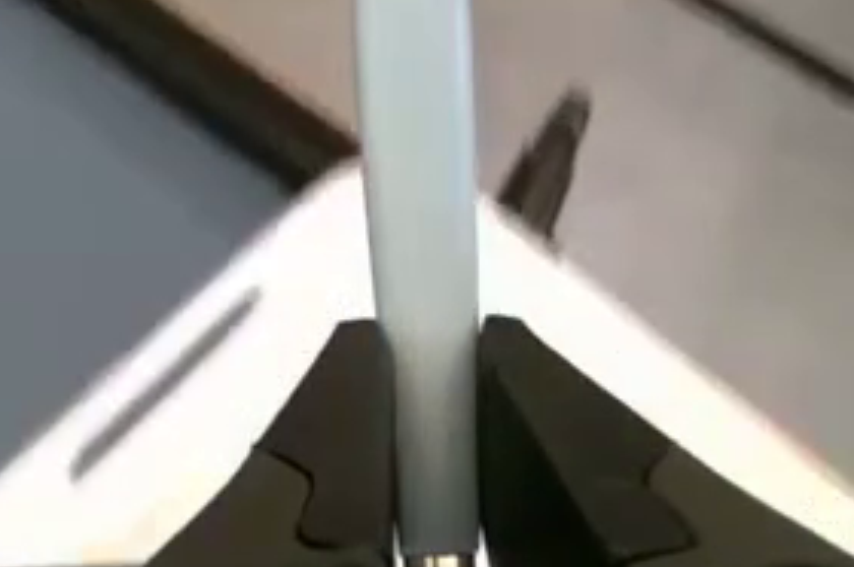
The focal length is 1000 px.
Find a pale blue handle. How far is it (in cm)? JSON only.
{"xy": [416, 126], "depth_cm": 11.5}
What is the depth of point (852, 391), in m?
1.320
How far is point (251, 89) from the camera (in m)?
0.307
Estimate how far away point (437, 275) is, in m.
0.110
